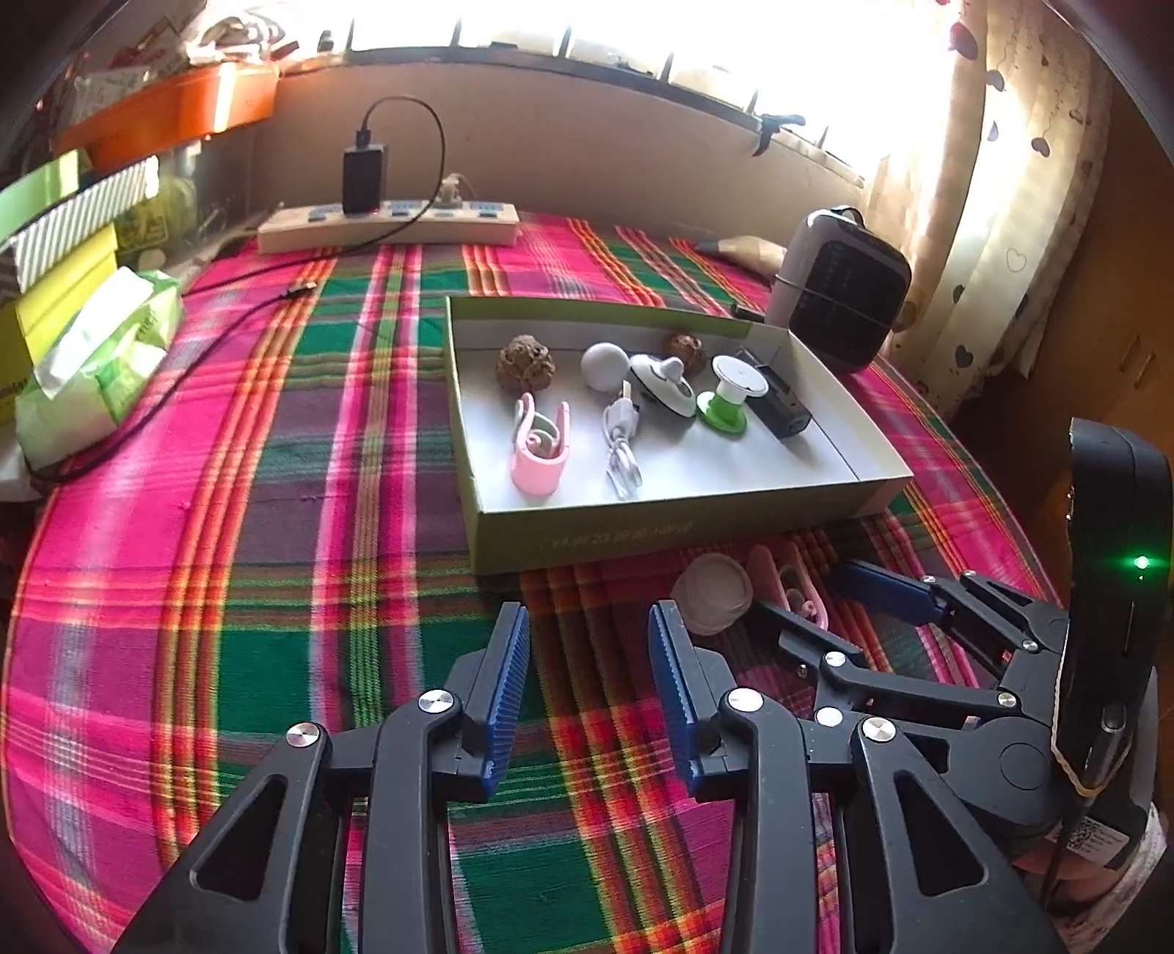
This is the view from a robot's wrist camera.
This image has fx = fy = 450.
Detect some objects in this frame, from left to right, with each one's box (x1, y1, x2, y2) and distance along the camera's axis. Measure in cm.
- white power strip: [258, 200, 519, 253]; 28.8 cm
- black power adapter: [342, 133, 386, 214]; 28.9 cm
- shallow cardboard box: [445, 297, 911, 574]; 21.3 cm
- pink plastic clip: [510, 393, 569, 495]; 18.9 cm
- white ball: [580, 342, 629, 393]; 22.6 cm
- white oval gadget: [630, 354, 697, 418]; 22.4 cm
- white oval gadget: [671, 553, 753, 636]; 15.5 cm
- green and white knob: [697, 355, 768, 434]; 24.2 cm
- white oval gadget: [712, 355, 768, 404]; 22.5 cm
- black power adapter: [737, 348, 812, 440]; 24.9 cm

